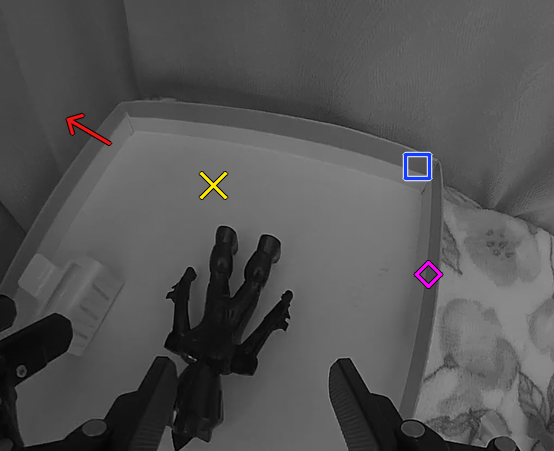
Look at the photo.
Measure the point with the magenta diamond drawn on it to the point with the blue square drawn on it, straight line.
7.2 centimetres
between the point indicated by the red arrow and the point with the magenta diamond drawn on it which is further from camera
The point indicated by the red arrow
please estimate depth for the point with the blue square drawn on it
19.6 centimetres
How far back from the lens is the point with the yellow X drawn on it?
21.4 centimetres
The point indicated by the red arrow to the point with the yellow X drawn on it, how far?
11.9 centimetres
